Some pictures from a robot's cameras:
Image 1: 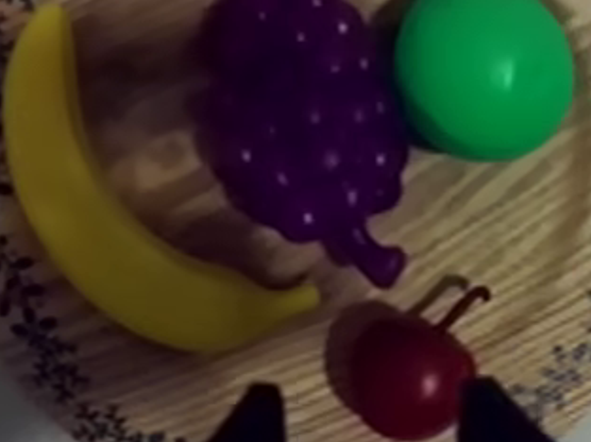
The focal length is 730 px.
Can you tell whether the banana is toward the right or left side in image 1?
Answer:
left
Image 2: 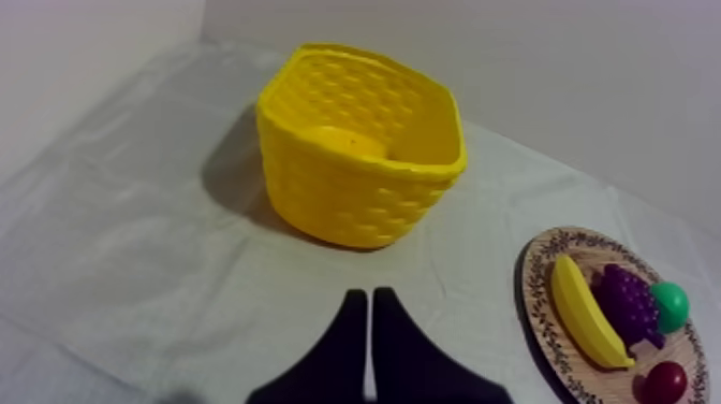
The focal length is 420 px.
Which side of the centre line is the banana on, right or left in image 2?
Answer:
right
